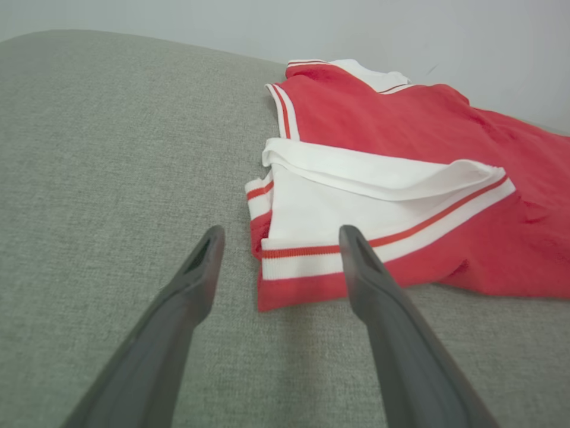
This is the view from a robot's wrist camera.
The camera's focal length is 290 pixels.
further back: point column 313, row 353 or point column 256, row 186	Point column 256, row 186.
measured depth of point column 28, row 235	12 cm.
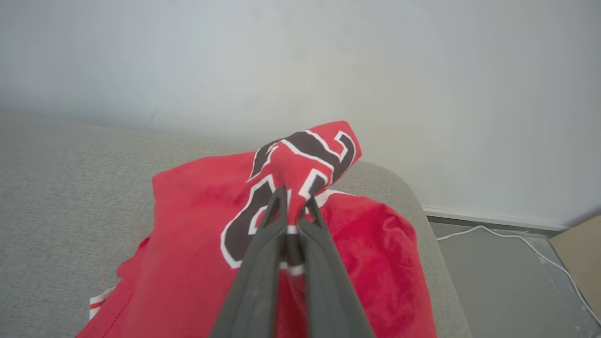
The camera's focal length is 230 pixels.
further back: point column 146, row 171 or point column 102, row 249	Point column 146, row 171.
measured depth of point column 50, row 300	14 cm.
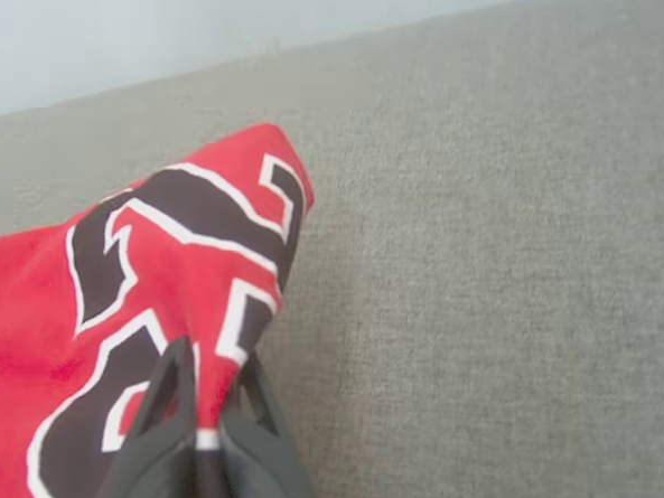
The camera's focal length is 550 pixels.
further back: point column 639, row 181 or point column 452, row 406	Point column 639, row 181.
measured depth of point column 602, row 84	21 cm.
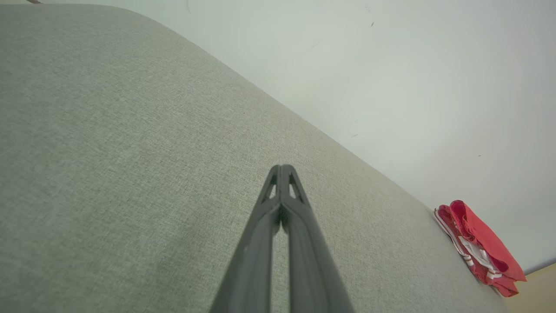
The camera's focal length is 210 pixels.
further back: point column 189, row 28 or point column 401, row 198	Point column 189, row 28.
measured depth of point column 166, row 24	51 cm.
